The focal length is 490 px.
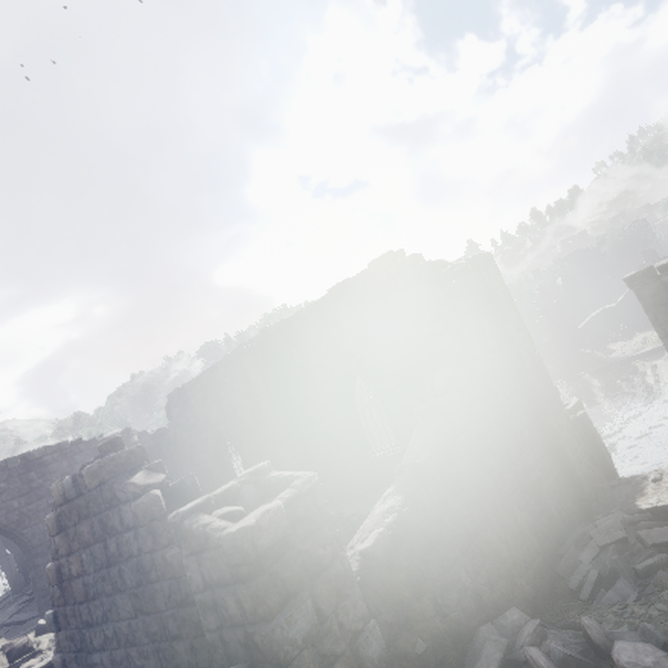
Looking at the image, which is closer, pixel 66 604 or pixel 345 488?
pixel 66 604

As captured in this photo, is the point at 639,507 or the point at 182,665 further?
the point at 639,507

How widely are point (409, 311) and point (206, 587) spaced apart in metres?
10.6

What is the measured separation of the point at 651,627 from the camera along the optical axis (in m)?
7.36

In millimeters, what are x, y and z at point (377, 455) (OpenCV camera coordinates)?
(1602, 4112, 17307)

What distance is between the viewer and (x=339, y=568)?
21.6 feet

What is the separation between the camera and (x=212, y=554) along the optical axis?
624cm

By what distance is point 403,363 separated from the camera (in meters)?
16.0

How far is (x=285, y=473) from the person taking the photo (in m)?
7.14

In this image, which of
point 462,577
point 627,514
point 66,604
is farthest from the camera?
point 627,514

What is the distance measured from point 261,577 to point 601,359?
4206cm

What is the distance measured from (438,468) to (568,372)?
35605mm

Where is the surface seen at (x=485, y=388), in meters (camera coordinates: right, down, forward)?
(3.76, 1.31, 11.81)

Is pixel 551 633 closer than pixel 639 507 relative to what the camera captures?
Yes

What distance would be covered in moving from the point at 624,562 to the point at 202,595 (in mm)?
7886

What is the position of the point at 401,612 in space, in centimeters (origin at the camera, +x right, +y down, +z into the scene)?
(104, 399, 751)

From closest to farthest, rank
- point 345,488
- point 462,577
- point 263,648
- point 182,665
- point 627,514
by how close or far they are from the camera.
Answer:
point 263,648 < point 182,665 < point 462,577 < point 627,514 < point 345,488

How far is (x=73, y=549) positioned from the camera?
9.54 m

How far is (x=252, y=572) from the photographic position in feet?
19.1

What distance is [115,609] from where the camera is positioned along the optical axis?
29.1 ft

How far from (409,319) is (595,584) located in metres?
8.44

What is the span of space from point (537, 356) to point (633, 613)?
6876mm

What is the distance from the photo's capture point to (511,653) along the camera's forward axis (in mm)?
7549
